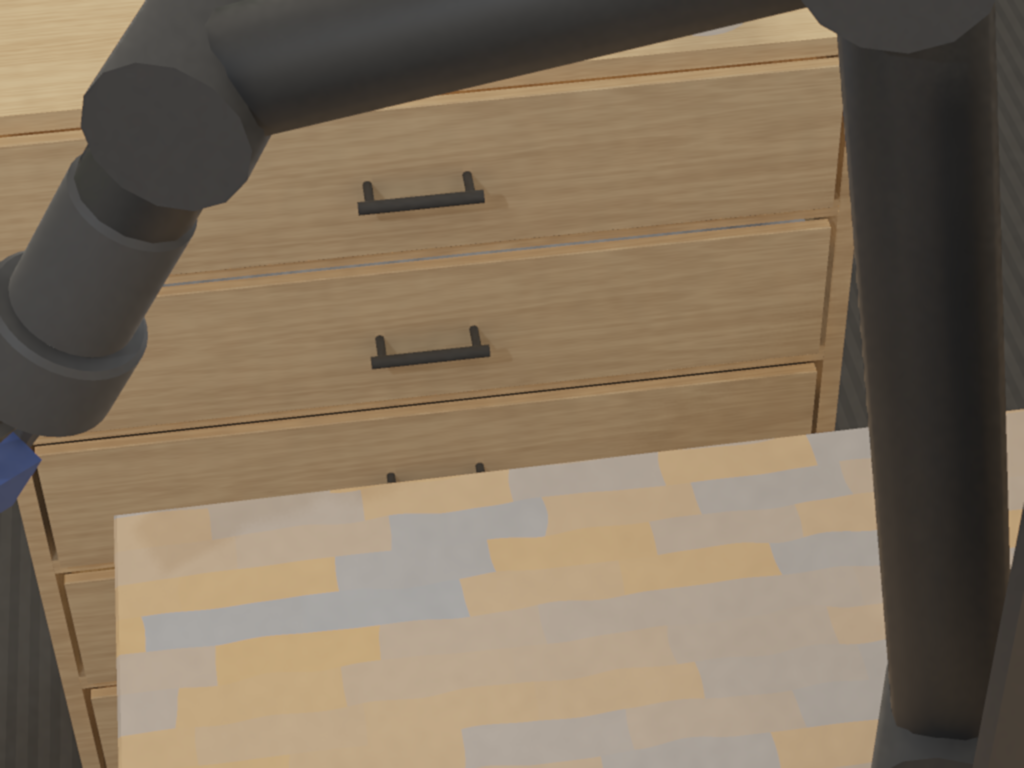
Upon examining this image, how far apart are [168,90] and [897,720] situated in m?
0.45

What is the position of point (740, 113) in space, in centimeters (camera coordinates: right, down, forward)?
(18.3, -21.7, 179.7)

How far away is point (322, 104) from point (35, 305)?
0.625 feet

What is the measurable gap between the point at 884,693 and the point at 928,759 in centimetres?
7.0

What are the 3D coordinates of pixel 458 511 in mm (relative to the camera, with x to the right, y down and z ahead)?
(-32, 76, 1334)

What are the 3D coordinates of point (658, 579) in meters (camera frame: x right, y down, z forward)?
(0.084, 0.113, 1.291)

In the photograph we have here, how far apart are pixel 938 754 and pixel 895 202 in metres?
0.31

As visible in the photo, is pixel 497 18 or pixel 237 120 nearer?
pixel 497 18

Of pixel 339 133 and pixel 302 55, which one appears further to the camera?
pixel 339 133

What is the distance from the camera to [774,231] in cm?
188.8

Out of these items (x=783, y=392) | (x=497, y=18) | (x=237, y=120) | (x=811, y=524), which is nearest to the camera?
(x=497, y=18)

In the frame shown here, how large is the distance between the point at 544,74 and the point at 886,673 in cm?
77.9

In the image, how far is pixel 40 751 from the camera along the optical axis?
2326mm

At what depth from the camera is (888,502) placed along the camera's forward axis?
3.116 ft

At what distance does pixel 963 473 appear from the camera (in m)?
0.92

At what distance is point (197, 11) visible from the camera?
0.92m

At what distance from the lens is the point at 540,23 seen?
0.83 meters

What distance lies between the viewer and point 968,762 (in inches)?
40.17

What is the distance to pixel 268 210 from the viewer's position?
5.900ft

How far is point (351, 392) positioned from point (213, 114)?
105.3 centimetres

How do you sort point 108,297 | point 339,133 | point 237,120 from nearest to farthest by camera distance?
point 237,120
point 108,297
point 339,133

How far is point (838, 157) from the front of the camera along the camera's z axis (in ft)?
6.15
